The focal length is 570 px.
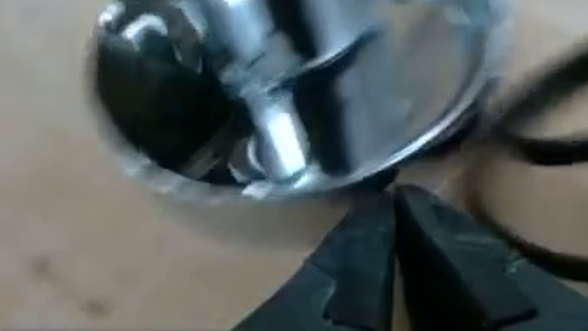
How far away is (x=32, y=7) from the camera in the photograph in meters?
0.196

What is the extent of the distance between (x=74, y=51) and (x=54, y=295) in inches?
3.20

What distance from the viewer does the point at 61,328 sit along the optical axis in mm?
121

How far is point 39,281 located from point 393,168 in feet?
0.261

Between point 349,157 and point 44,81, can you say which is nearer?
point 349,157

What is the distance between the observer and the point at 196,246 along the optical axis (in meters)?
0.125

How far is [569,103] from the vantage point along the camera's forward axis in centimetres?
12.4

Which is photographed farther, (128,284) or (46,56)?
(46,56)

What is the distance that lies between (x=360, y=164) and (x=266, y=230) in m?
0.025

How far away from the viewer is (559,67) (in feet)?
0.418

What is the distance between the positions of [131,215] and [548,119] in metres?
0.096

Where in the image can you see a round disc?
(297, 68)

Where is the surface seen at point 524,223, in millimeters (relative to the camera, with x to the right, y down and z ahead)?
(45, 11, 109)

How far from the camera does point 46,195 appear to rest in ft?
0.473

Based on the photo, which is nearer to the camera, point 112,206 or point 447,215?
point 447,215

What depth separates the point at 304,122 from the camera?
0.120 metres

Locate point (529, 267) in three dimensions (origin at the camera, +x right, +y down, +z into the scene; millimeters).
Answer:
(30, 13, 71)

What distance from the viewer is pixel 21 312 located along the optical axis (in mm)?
126
